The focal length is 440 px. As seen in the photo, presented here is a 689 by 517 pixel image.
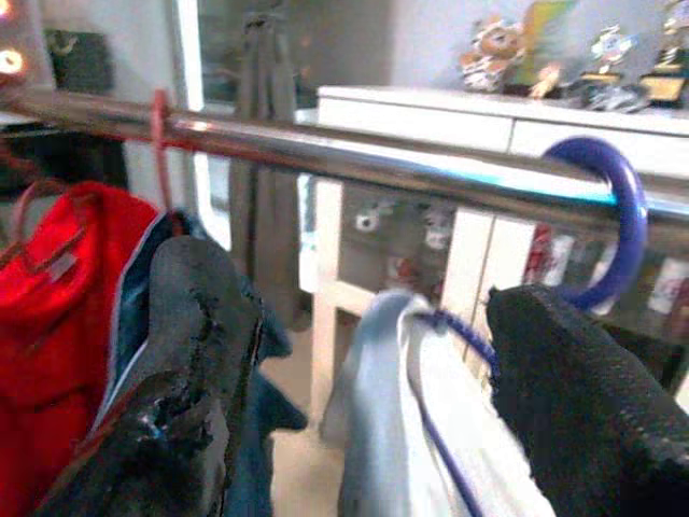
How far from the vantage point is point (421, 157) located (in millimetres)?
143

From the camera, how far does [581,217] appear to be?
120 mm

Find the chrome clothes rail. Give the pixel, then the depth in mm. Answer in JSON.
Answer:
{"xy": [324, 156], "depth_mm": 162}

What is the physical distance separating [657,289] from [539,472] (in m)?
0.768

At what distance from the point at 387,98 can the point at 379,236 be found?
0.943 feet

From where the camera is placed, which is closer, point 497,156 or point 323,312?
point 497,156

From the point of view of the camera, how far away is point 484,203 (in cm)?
13.6

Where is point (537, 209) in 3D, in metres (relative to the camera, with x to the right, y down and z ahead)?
(0.056, -0.013, 0.127)

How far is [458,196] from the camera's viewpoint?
0.458 feet

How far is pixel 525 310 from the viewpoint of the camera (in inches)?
3.42

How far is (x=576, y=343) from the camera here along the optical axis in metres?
0.071

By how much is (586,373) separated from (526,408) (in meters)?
0.020

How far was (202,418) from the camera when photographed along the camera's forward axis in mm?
62

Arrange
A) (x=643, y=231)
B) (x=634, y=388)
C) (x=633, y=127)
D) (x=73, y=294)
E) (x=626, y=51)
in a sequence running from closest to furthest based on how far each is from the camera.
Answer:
(x=634, y=388)
(x=643, y=231)
(x=73, y=294)
(x=633, y=127)
(x=626, y=51)

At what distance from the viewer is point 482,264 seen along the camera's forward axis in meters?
0.767

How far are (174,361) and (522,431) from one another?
66 mm

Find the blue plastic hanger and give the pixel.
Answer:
(632, 219)

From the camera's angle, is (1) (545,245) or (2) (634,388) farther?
(1) (545,245)

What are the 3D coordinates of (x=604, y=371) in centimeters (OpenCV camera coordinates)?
(4.0, 1.8, 6.6)
